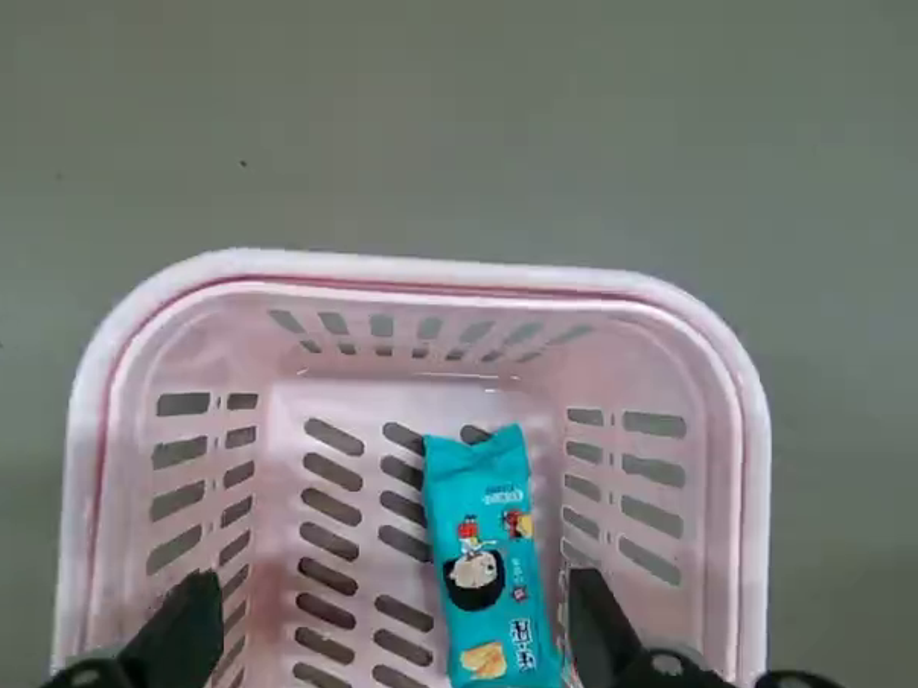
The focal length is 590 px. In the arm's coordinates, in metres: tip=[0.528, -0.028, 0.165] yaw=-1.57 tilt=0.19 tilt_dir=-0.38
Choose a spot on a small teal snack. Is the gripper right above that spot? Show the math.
Small teal snack: at (477, 486)
Going straight down, the gripper lands at: (396, 488)
Gap right in the picture ≈ 0.039 m
Gap up in the picture ≈ 0.005 m
Picture right, in the arm's axes = (cos(yaw), sin(yaw)) = (cos(-1.57), sin(-1.57)) = (0.001, -1.000)
Picture up, in the arm's axes = (-sin(yaw), cos(yaw)) = (1.000, 0.001)
Move = gap right * picture right + gap up * picture up = 0.039 * (0.001, -1.000) + 0.005 * (1.000, 0.001) = (0.005, -0.039) m
Target = tip + move = (0.528, -0.028) + (0.005, -0.039) = (0.533, -0.067) m
Distance to move = sqrt(0.005^2 + (-0.039)^2) = 0.039 m
Lined up (within 0.02 m)? 0.039 >= 0.02, so no
